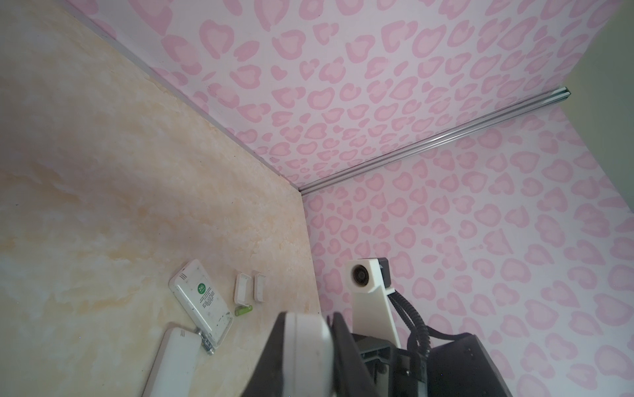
What's the distance to the surface at (93,108) from the camera position?
Answer: 29.4 centimeters or so.
What's the distance to the surface at (368,83) from the camera position?
Answer: 56.3 centimeters or so.
What's the distance to the surface at (532,329) from the camera position?
Answer: 63.4 centimeters or so.
What's the distance to the surface at (51,329) from the camera position?
Answer: 20.5 centimeters or so.
